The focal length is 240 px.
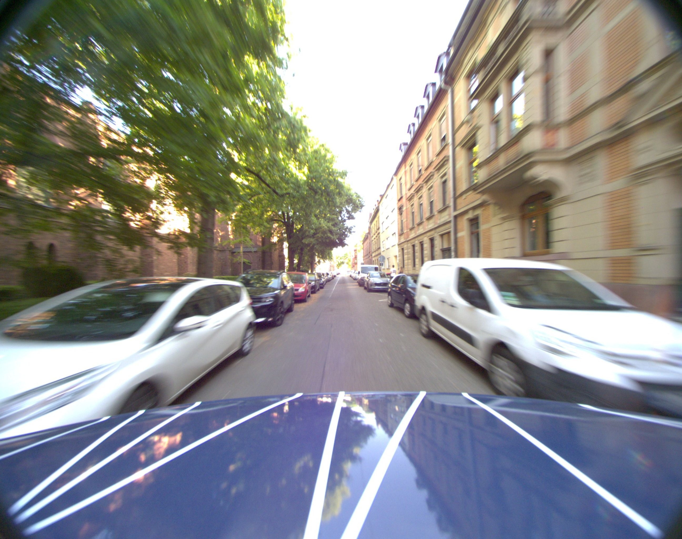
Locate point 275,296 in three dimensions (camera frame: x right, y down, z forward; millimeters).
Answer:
(-1937, 702, 6920)

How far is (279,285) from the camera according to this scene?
7968mm

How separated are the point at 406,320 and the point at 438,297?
327 cm

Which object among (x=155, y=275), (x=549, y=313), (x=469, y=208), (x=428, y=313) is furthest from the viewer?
(x=155, y=275)

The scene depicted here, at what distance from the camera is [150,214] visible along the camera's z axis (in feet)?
35.3

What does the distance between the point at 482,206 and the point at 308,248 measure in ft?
96.9

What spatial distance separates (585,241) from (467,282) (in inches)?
188

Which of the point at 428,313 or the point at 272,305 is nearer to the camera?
the point at 428,313

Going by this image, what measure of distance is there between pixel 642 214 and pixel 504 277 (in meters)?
4.21

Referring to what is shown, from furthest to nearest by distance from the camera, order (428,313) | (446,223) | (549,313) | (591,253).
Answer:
(446,223)
(591,253)
(428,313)
(549,313)

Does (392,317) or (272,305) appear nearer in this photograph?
(272,305)

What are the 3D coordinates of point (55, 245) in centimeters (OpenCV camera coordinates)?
(-1828, -168, 1528)

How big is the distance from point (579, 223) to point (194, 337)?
29.0 ft

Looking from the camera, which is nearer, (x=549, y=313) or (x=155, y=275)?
(x=549, y=313)

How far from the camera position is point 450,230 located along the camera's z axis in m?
13.8

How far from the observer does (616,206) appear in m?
5.47

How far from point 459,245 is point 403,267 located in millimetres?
12173

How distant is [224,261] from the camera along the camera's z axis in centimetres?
3609

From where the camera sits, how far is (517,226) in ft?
27.8

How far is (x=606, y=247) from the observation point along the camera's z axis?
5.63m

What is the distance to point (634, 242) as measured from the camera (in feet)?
16.8

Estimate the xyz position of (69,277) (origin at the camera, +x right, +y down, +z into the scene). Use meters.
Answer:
(-11.45, 0.23, 10.06)

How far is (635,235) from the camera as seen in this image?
5.13m
